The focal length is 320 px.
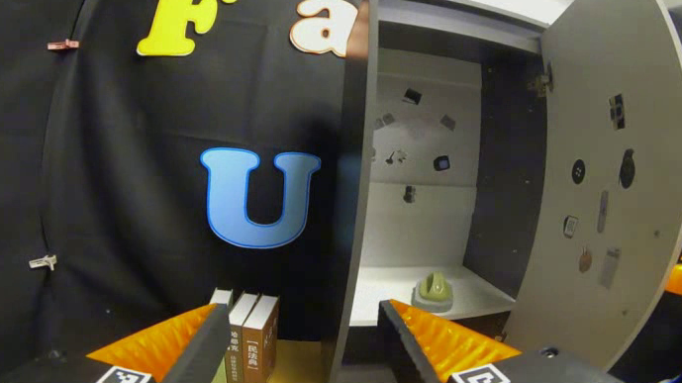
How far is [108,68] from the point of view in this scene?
64.3cm

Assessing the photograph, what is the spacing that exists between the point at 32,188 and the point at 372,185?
0.912m

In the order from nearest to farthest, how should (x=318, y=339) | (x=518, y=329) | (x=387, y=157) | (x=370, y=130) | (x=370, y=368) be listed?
(x=370, y=130) < (x=518, y=329) < (x=370, y=368) < (x=387, y=157) < (x=318, y=339)

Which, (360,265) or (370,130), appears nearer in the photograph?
(370,130)

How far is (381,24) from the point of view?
0.487m

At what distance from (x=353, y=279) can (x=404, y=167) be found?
1.330ft

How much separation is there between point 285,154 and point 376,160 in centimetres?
24.9

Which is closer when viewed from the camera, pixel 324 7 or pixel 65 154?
pixel 65 154

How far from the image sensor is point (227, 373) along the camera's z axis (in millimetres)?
529

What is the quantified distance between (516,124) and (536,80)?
12.7cm

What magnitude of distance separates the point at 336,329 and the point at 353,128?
0.401 metres

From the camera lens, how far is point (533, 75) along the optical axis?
1.783ft

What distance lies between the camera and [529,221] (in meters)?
0.563

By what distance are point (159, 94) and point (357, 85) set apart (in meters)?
0.564

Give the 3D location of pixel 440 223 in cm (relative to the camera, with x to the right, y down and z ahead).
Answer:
(26.2, 9.8, 79.8)

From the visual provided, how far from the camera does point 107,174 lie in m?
0.684

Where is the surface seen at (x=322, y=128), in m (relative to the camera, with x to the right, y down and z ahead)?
(-0.051, -0.198, 0.856)

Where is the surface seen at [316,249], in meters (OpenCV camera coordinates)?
(-0.067, 0.190, 0.884)

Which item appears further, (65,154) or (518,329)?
(65,154)

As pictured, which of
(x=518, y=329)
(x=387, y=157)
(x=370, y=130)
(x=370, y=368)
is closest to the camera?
(x=370, y=130)

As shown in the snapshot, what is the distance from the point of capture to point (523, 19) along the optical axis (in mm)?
476

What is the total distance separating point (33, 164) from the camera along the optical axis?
53.2cm

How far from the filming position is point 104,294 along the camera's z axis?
696mm
